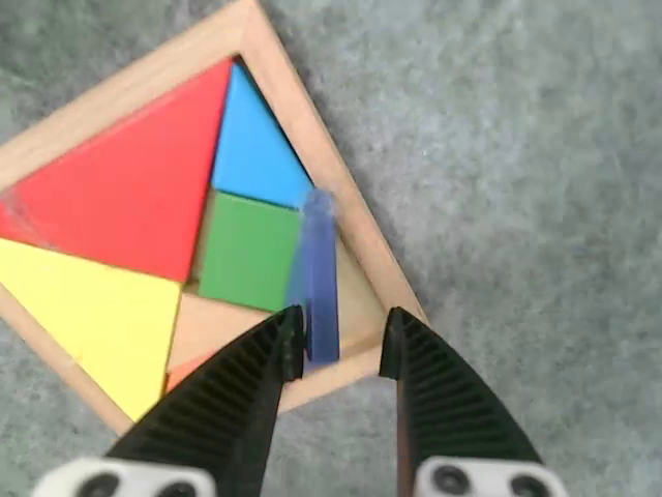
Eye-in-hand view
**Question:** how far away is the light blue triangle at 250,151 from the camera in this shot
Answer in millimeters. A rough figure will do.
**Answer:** 134 millimetres

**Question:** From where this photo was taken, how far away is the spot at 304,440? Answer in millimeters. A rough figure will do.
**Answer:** 192 millimetres

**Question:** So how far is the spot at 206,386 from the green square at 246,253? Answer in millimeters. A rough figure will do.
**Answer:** 55 millimetres

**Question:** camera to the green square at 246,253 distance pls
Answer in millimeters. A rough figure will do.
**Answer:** 145 millimetres

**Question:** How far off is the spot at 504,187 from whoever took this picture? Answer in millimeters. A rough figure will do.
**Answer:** 152 millimetres

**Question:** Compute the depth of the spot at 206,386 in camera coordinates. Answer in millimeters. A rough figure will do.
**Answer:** 97 millimetres

